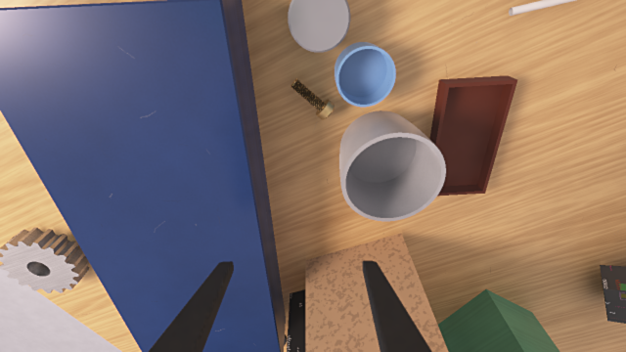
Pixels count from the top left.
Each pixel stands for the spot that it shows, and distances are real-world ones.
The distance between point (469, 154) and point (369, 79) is 9 cm.
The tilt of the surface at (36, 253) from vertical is 90°.
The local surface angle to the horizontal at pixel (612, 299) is 32°.
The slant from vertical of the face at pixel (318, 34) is 90°.
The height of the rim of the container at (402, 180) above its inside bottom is 3 cm.
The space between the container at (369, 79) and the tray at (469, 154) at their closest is 3 cm.
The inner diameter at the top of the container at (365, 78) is 3 cm.
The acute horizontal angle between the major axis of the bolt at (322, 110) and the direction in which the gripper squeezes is 42°.
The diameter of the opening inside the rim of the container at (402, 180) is 5 cm.
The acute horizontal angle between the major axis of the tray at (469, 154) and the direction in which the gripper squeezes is 88°.
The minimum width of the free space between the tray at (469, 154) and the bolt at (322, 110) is 6 cm.
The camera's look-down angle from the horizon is 59°.
